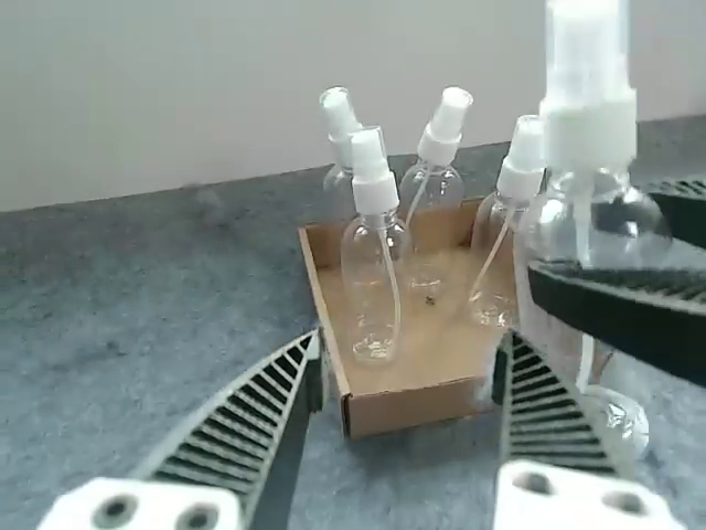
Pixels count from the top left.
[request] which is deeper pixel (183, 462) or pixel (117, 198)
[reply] pixel (117, 198)
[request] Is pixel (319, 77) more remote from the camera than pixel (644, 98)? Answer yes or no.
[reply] no
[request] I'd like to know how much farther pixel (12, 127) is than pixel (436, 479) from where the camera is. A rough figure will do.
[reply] 16 centimeters
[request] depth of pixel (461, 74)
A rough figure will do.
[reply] 48 centimeters
